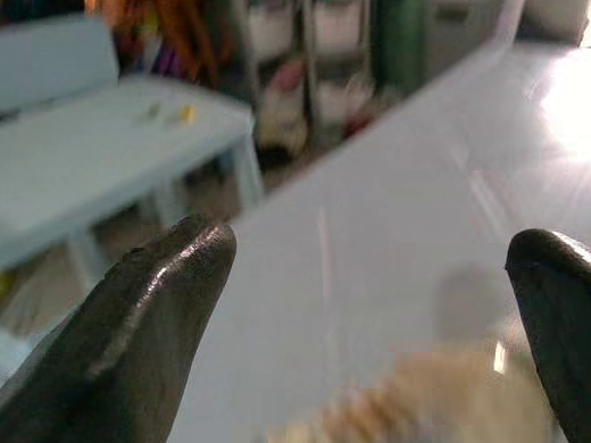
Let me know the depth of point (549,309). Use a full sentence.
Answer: In camera coordinates, point (549,309) has a depth of 8.5 centimetres.
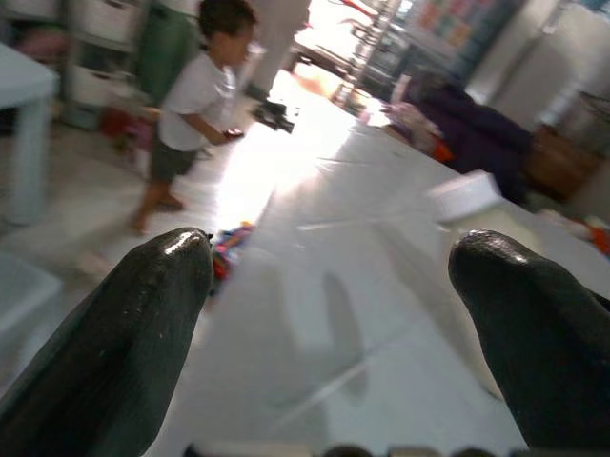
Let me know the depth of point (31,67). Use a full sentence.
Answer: In camera coordinates, point (31,67) has a depth of 89.6 centimetres.
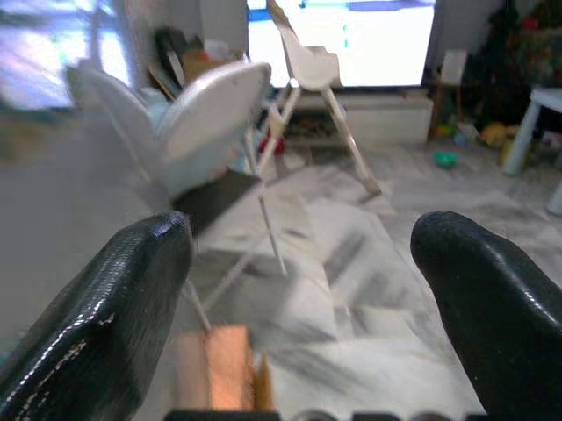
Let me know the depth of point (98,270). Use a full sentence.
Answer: In camera coordinates, point (98,270) has a depth of 6.6 centimetres.
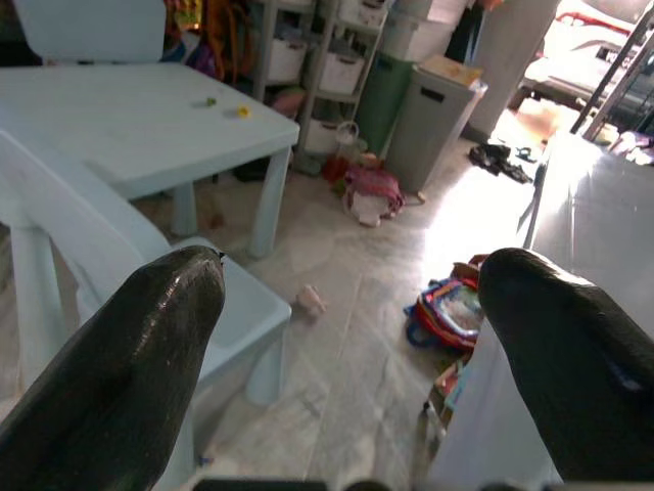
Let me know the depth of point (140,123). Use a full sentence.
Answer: In camera coordinates, point (140,123) has a depth of 89.1 centimetres.
